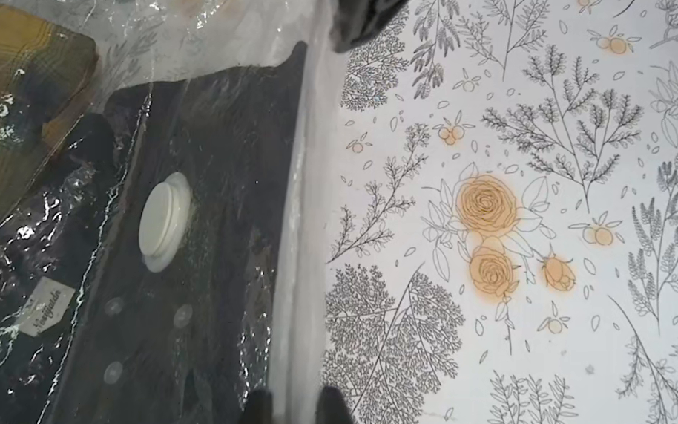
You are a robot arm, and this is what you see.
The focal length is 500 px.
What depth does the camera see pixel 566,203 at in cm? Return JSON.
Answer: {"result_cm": 34.6}
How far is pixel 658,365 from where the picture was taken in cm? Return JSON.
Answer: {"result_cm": 32.0}
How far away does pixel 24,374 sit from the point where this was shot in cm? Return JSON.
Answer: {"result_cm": 29.1}
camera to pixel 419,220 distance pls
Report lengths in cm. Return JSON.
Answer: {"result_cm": 34.5}
